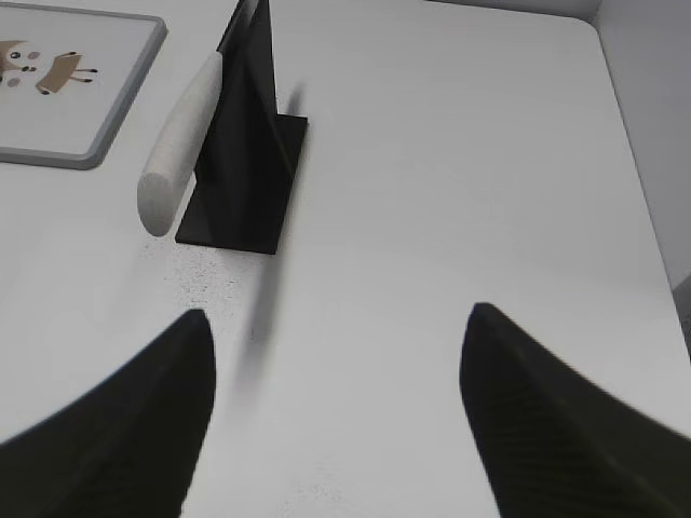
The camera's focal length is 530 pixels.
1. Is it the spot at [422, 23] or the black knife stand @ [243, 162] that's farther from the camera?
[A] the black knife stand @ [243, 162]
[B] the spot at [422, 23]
B
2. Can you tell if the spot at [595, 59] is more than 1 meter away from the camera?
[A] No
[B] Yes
A
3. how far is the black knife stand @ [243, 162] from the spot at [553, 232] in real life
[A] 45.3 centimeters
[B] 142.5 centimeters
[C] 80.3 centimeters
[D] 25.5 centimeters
D
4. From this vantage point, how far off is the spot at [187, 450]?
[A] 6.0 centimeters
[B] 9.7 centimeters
B
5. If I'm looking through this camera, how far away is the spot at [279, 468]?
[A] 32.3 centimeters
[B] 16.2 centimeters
A
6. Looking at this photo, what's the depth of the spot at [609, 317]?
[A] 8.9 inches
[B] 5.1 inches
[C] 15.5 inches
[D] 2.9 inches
C
